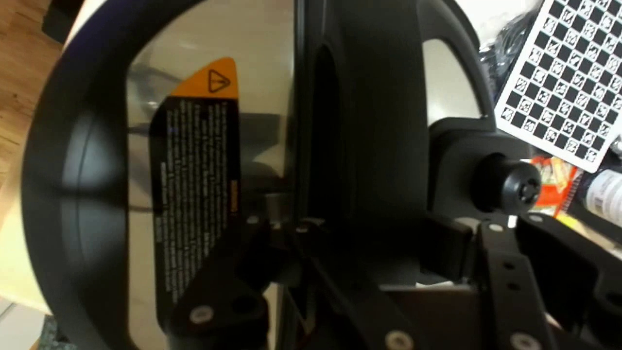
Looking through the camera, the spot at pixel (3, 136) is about 114.7 cm away.
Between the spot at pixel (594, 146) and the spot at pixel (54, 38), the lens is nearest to the spot at pixel (594, 146).
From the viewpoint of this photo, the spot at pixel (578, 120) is 49.3 cm away.
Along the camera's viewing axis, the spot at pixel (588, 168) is 51.5 cm out.
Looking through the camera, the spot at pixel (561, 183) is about 52.3 cm away.
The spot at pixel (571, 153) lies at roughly 50.3 cm from the camera.
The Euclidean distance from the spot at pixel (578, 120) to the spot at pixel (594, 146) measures 5.0 cm.
